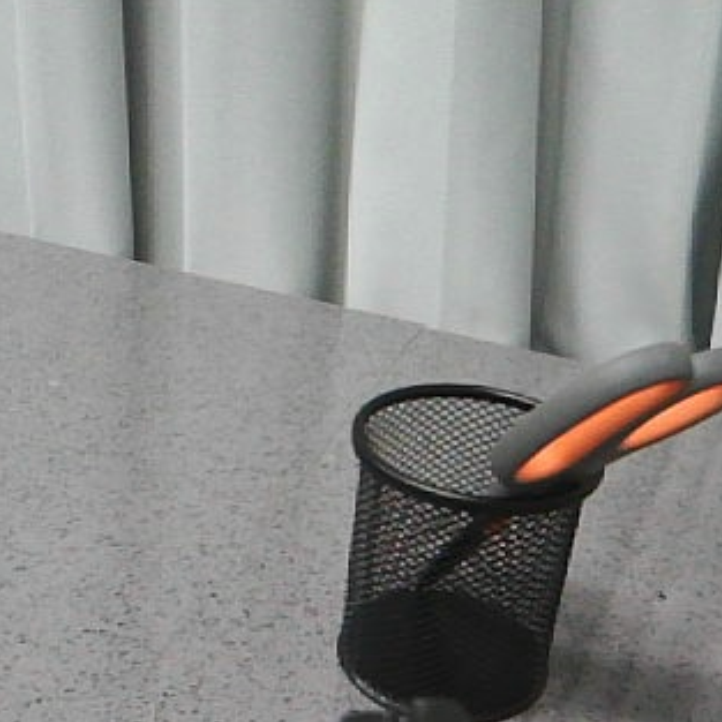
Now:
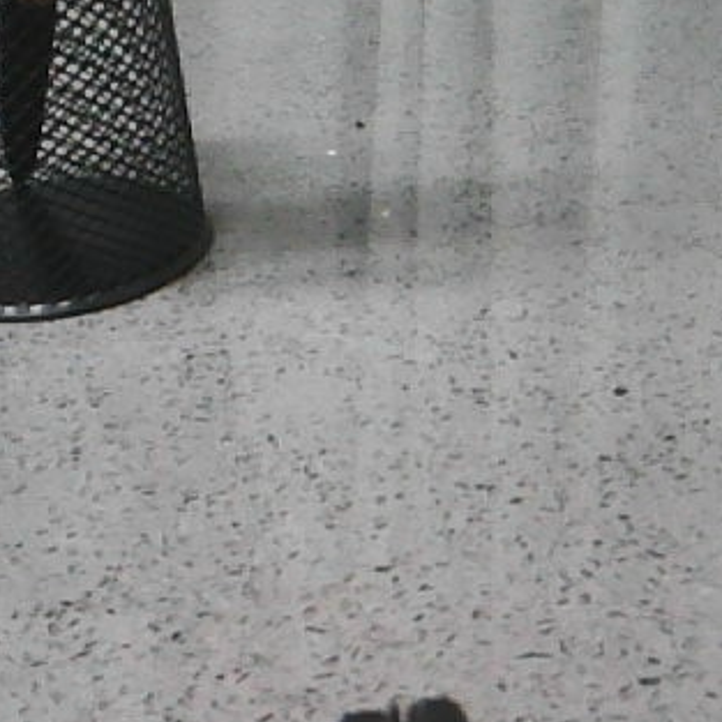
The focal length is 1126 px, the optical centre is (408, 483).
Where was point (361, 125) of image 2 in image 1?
[662, 596]
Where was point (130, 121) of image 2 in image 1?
[525, 613]
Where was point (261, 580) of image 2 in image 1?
out of view
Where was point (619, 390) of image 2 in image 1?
out of view
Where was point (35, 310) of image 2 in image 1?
hidden
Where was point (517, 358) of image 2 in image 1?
out of view
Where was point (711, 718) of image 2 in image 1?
out of view
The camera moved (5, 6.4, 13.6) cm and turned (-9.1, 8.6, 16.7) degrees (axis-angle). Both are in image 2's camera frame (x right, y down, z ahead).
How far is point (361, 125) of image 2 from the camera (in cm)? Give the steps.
In image 1: (662, 596)
Lens distortion: small
Corrected for the turn = (662, 596) rotated by (9.1, -8.6, -16.7) degrees = (487, 366)
Disparity in y = 366 - 125 = 241 px
Pixels from centre = 366 - 483 = -117 px
Depth = (focal length * move down - pixels from centre * move ahead) / disparity = (1126 * 6.4 - (-117) * 13.6) / 241 = (7206.4 - (-1591.2)) / 241 = 8797.6 / 241 = 36.5 cm
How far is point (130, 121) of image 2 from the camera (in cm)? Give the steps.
In image 1: (525, 613)
Lens distortion: small
Corrected for the turn = (525, 613) rotated by (9.1, -8.6, -16.7) degrees = (364, 421)
Disparity in y = 421 - 121 = 300 px
Pixels from centre = 421 - 483 = -62 px
Depth = (focal length * move down - pixels from centre * move ahead) / disparity = (1126 * 6.4 - (-62) * 13.6) / 300 = (7206.4 - (-843.2)) / 300 = 8049.6 / 300 = 26.8 cm
